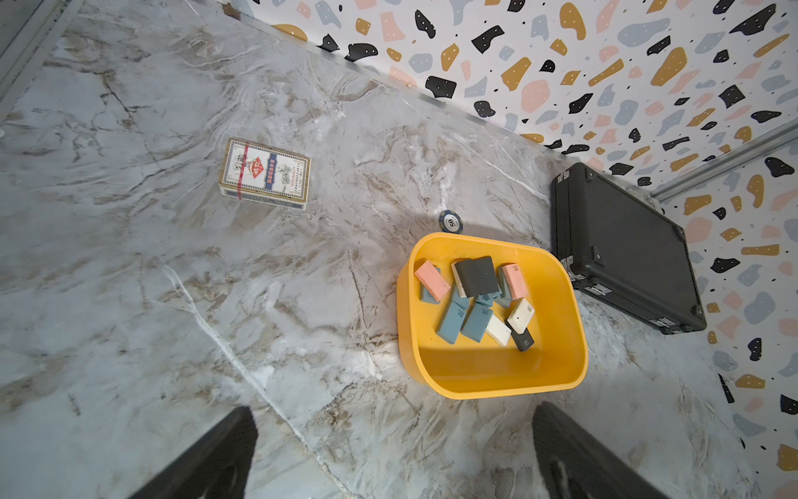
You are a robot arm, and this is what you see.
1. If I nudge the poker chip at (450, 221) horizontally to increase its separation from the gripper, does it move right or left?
right
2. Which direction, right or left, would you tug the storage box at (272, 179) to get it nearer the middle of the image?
right
